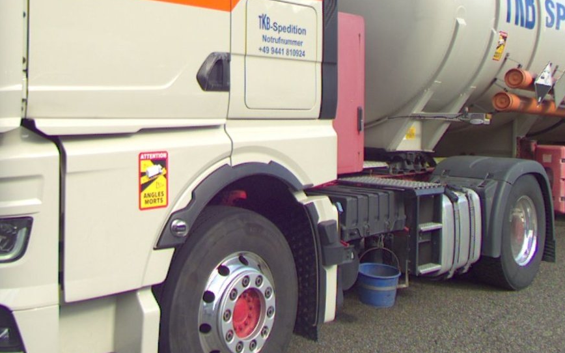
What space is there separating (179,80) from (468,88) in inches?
152

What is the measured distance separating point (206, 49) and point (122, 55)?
1.58 feet

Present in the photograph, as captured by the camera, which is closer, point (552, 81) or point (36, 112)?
point (36, 112)

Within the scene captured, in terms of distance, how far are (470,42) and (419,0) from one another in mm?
697

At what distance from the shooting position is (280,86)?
3.53 metres

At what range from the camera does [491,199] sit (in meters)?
5.71

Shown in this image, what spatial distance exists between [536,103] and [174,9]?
4551 mm

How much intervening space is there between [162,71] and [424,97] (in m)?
3.32

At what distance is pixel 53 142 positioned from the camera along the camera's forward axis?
2.52 m

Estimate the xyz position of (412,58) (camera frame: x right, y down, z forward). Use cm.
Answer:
(102, -92, 543)

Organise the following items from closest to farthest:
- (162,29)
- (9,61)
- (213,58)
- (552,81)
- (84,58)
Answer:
(9,61), (84,58), (162,29), (213,58), (552,81)

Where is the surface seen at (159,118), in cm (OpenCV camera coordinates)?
(-55, -25, 287)

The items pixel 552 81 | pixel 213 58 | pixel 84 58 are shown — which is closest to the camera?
pixel 84 58

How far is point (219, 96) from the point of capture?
317 centimetres

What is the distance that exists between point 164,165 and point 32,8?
2.93 ft

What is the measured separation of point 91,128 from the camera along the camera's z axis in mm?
2615

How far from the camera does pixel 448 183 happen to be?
5213 millimetres

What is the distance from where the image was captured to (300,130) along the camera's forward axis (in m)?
3.66

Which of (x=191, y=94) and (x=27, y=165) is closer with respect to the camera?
(x=27, y=165)

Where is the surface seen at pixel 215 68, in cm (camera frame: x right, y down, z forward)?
(-32, -50, 311)

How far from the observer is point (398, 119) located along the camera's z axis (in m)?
5.86

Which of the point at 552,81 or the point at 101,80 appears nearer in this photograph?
the point at 101,80

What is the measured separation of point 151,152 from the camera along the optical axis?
2831 millimetres
